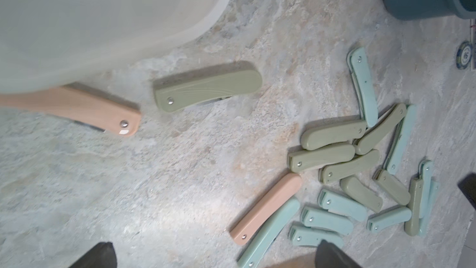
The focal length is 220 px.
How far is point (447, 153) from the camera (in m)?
0.38
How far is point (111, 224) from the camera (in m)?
0.18
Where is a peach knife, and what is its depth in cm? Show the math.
Position in the image: (267, 209)
Edge pixels: (234, 241), (298, 174)
Apparent size = √((298 - 234)² + (241 - 174)²) = 93 px
Actual size ≈ 9.5 cm
Distance from the camera = focal length × actual size / apparent size = 220 × 9.5 / 93 = 22.5 cm
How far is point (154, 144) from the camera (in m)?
0.18
